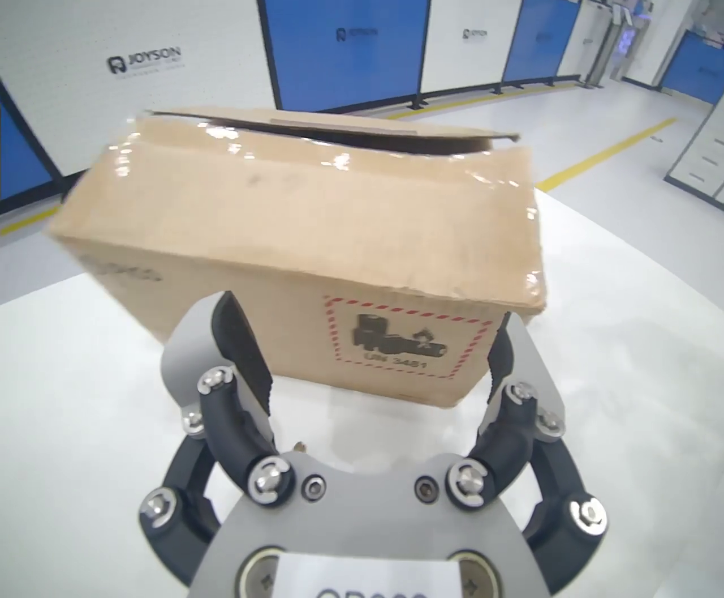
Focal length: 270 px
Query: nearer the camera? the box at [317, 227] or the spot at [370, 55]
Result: the box at [317, 227]
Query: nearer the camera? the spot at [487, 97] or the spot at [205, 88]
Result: the spot at [205, 88]
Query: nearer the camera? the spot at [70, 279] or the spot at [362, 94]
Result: the spot at [70, 279]
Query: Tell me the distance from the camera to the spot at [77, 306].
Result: approximately 323 mm
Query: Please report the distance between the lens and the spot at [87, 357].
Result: approximately 282 mm
